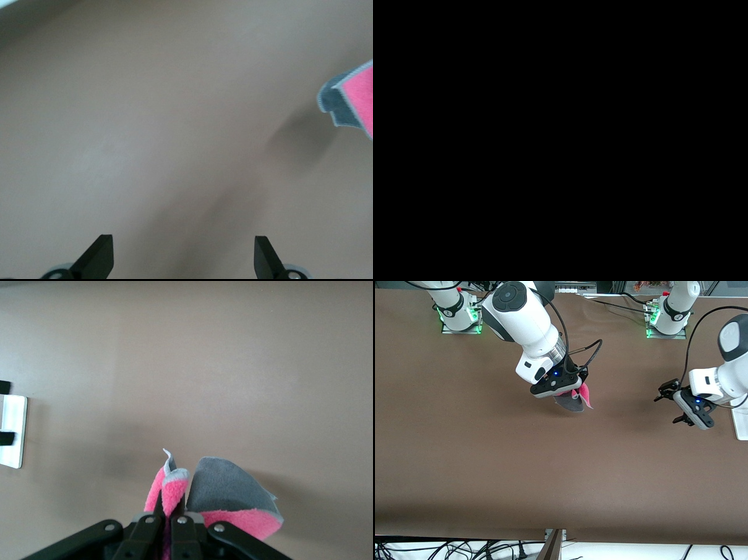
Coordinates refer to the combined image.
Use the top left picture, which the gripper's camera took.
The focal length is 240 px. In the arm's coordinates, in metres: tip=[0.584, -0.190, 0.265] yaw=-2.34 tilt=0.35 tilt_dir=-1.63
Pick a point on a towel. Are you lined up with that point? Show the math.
Towel: at (368, 102)
Spot straight below the gripper: (154, 207)
Offset right in the picture ≈ 0.237 m
Offset up in the picture ≈ 0.133 m
Picture right, in the arm's axes = (cos(yaw), sin(yaw)) = (cos(-2.34), sin(-2.34)) = (-0.696, -0.718)
Picture up, in the arm's axes = (-sin(yaw), cos(yaw)) = (0.718, -0.696)
Move = offset right · picture right + offset up · picture up = 0.237 · (-0.696, -0.718) + 0.133 · (0.718, -0.696) = (-0.069, -0.263) m
Target = tip + move = (0.584, -0.190) + (-0.069, -0.263) = (0.515, -0.453) m
Length of the move = √((-0.069)² + (-0.263)²) = 0.272 m
Lined up (within 0.02 m)? 0.272 ≥ 0.02, so no
